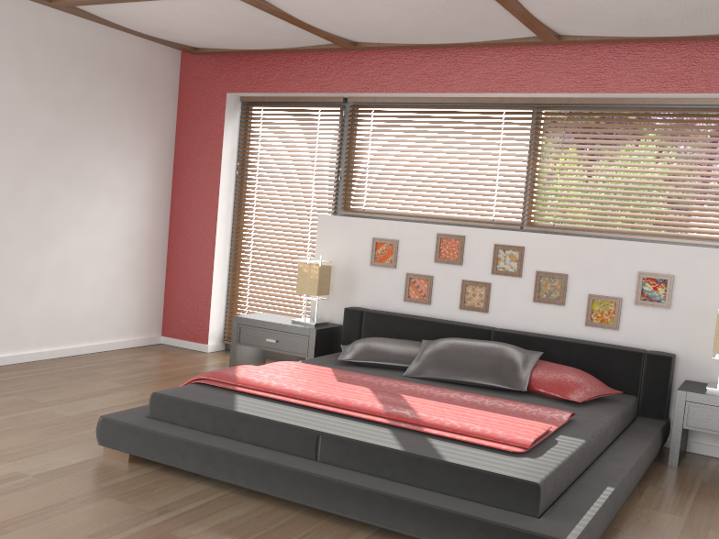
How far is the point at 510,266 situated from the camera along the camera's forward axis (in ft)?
17.5

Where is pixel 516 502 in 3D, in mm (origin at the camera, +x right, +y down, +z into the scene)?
(569, 845, 2954)

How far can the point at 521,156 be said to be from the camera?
219 inches

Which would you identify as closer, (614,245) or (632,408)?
(632,408)

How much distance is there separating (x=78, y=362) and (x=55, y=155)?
1475mm

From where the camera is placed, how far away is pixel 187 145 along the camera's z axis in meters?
6.67

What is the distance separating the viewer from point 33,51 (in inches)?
213

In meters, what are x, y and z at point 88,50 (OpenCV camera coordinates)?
(-1.95, -1.58, 5.82)

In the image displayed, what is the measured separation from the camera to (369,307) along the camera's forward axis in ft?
19.0

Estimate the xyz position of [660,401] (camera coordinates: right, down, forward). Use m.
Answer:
(1.73, 0.76, 4.73)

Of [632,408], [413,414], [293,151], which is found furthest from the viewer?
[293,151]

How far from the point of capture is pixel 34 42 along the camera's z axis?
17.7ft

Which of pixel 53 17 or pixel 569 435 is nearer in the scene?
pixel 569 435

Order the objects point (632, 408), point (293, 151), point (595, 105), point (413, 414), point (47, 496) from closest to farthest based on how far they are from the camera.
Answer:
1. point (47, 496)
2. point (413, 414)
3. point (632, 408)
4. point (595, 105)
5. point (293, 151)

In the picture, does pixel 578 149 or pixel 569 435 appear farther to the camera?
pixel 578 149

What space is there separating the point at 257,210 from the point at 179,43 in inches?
55.7

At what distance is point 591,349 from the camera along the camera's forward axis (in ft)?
16.1

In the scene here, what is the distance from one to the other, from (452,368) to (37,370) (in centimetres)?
278

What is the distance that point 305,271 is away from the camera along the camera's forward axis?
224 inches

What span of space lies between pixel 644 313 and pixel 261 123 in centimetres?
329

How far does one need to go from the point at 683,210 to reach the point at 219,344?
12.1ft

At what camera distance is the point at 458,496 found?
3.06 m

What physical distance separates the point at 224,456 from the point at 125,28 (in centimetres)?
347
